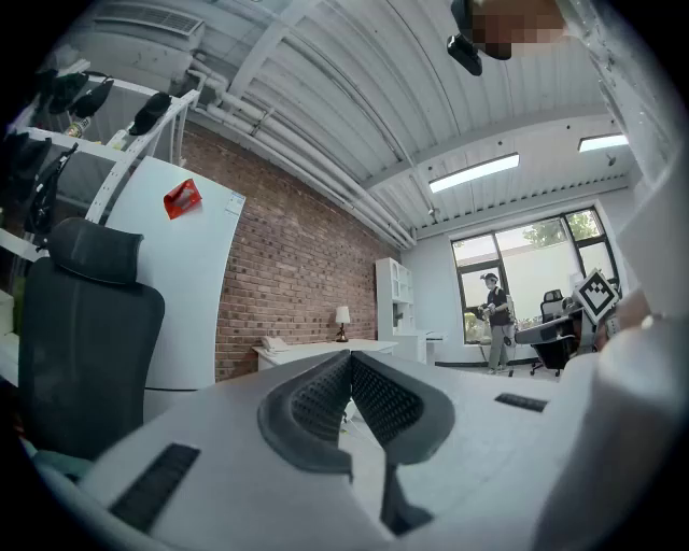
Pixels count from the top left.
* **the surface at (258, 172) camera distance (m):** 1.31
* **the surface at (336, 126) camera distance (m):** 1.39
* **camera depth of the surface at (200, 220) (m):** 0.49
